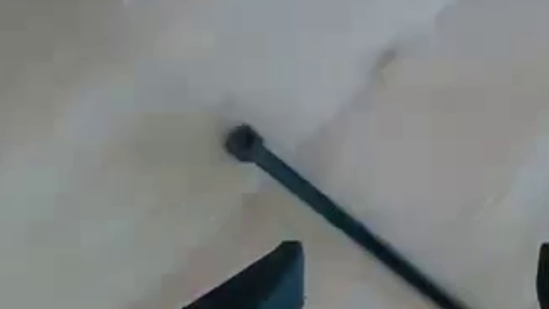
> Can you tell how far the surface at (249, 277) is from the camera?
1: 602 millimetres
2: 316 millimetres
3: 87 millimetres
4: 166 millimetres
3: 87 millimetres
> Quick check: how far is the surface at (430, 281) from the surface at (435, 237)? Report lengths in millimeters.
12 millimetres
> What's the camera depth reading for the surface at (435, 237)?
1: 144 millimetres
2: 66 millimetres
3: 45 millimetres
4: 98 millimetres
1: 144 millimetres
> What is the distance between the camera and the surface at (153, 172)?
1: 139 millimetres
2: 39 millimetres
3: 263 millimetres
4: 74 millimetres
1: 139 millimetres
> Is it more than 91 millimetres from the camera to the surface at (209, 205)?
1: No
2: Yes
2: Yes
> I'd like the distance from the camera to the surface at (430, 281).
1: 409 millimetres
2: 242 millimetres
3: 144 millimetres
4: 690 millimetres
3: 144 millimetres
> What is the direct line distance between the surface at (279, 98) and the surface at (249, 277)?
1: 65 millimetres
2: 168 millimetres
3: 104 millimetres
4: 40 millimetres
1: 65 millimetres
